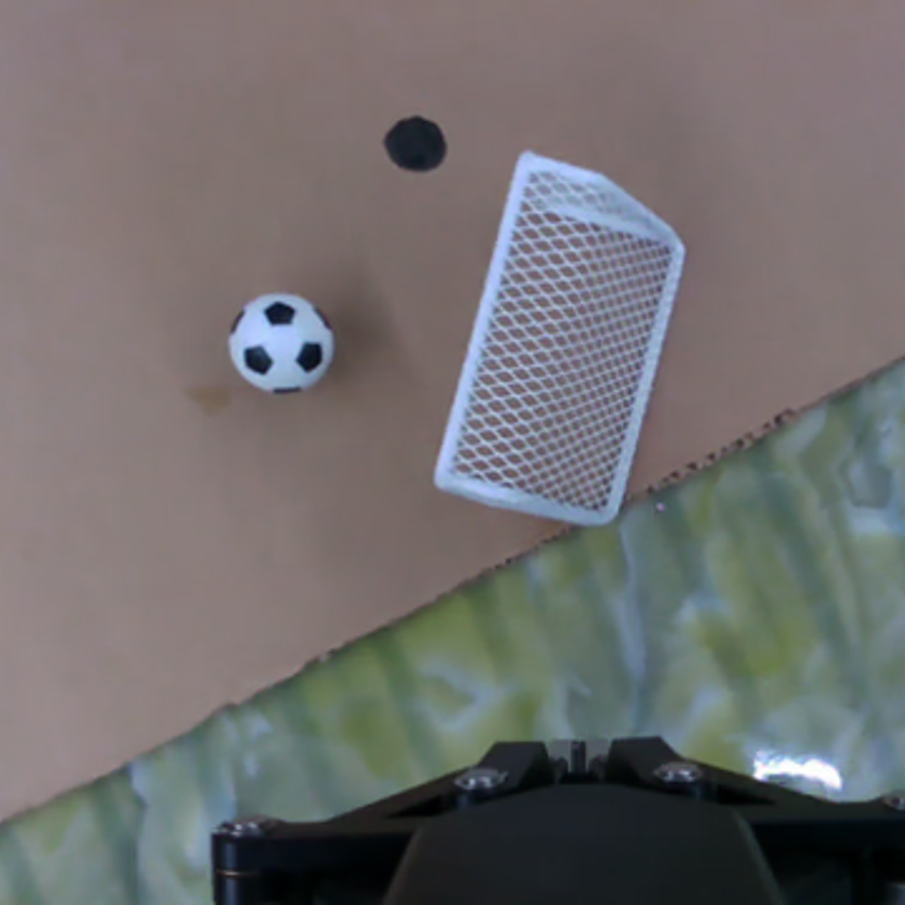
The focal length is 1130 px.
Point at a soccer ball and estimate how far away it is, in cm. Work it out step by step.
Location: (280, 343)
Edges: (230, 343), (333, 343)
Apparent span = 333 - 230 = 103 px
Actual span ≈ 3.5 cm
Distance from the camera = focal length × actual span / apparent span = 1130 × 3.5 / 103 = 38.4 cm
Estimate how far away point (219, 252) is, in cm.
43.3
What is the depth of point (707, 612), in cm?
43.4
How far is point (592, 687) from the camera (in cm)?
43.2
